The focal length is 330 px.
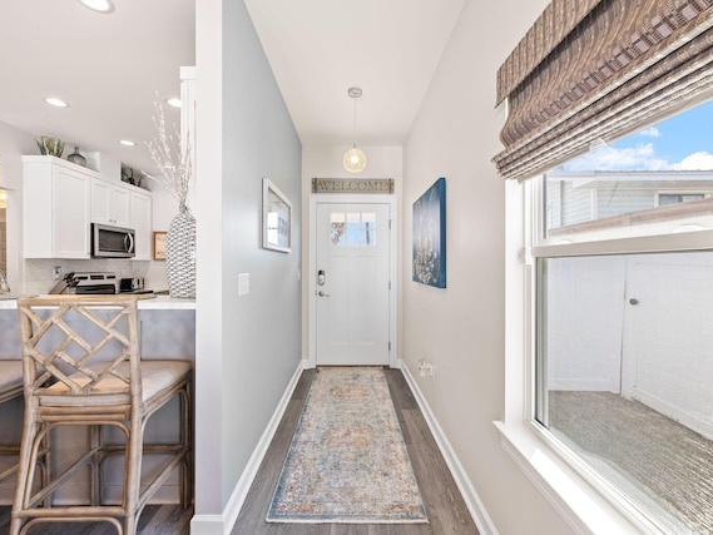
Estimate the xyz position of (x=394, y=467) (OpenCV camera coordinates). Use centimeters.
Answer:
(22, 119, 197)

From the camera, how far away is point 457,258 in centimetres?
193

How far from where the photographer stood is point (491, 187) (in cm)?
147

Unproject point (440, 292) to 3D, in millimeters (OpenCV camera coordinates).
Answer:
(577, 172, 2295)

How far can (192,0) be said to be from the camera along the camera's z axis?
1.77m

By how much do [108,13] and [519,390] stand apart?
285 cm

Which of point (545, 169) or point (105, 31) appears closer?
point (545, 169)

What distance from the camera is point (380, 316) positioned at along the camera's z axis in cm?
394

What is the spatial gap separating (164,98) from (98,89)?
0.48 m

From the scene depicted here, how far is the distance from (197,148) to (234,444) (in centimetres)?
142

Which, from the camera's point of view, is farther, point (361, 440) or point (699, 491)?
point (361, 440)

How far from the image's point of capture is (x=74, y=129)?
3.42m

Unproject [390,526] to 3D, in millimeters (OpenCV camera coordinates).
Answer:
(156, 1205, 1545)

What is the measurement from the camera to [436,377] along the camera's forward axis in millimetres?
2375

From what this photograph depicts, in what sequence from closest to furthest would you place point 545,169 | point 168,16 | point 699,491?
1. point 699,491
2. point 545,169
3. point 168,16

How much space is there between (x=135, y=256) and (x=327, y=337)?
304cm

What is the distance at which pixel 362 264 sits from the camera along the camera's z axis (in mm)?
3923

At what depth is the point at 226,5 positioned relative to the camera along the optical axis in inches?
59.4

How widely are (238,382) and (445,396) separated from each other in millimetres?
1294

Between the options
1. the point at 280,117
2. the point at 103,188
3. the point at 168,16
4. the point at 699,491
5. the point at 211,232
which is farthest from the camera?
the point at 103,188

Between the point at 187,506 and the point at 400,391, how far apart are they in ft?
6.54

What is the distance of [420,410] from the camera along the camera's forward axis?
9.02ft
